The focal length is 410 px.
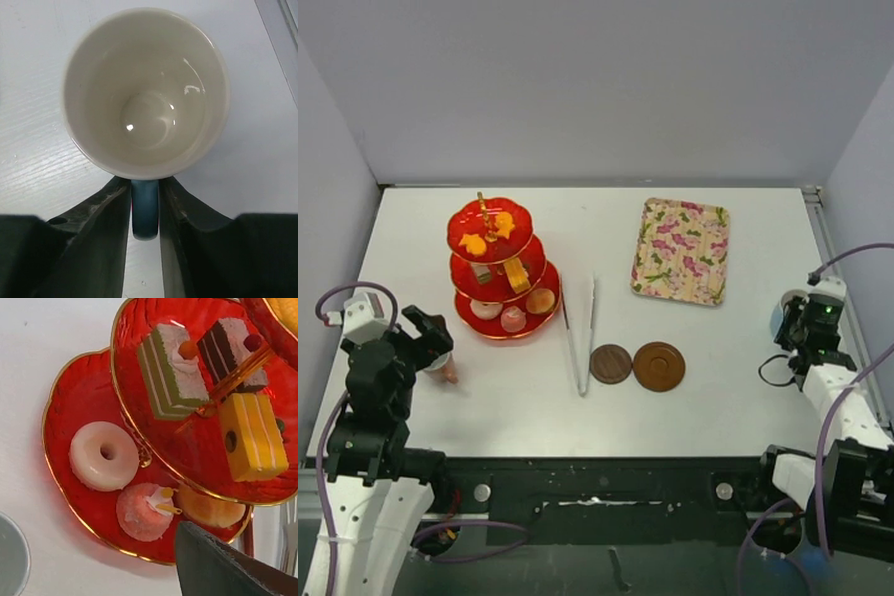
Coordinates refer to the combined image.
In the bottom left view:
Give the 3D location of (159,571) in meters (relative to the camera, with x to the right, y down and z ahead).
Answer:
(0.010, 0.120, 0.395)

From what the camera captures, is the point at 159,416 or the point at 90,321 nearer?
the point at 159,416

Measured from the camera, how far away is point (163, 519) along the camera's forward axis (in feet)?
1.26

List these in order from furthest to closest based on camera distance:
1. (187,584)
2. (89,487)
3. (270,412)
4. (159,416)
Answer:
(89,487)
(270,412)
(159,416)
(187,584)

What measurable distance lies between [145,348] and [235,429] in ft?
0.30

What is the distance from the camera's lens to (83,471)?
0.37m

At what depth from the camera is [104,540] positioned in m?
0.34

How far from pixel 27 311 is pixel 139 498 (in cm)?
24.7

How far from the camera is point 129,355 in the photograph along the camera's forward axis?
328 millimetres

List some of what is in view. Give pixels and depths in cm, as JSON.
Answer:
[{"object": "pink doughnut", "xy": [104, 455], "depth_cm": 39.6}]

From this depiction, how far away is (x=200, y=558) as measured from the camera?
119mm

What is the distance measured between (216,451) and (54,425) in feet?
0.48

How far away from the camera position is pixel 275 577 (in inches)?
3.77

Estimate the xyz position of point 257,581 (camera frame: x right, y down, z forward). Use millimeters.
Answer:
(23, 29, 92)

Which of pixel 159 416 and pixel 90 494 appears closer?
pixel 159 416

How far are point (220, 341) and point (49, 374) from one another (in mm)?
179

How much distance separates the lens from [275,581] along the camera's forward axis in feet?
0.30

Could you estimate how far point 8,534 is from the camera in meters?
0.26
